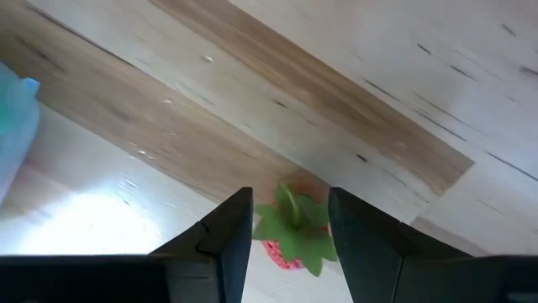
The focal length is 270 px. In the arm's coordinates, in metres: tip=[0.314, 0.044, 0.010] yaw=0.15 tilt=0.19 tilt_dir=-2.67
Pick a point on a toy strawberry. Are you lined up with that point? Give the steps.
Toy strawberry: at (289, 231)
Spot straight below the gripper: (301, 175)
Error right in the picture ≈ -0.003 m
Error up in the picture ≈ -0.022 m
Picture right, in the arm's axes = (cos(yaw), sin(yaw)) = (cos(0.15), sin(0.15)) = (0.989, 0.149)
Picture up, in the arm's axes = (-sin(yaw), cos(yaw)) = (-0.149, 0.989)
Move = error right · picture right + error up · picture up = -0.003 · (0.989, 0.149) + (-0.022) · (-0.149, 0.989) = (0.000, -0.022) m
Goal = tip + move = (0.314, 0.044) + (0.000, -0.022) = (0.314, 0.022) m
Distance to move = √(0.000² + (-0.022)²) = 0.022 m
Lined up (within 0.02 m)? 0.022 ≥ 0.02, so no
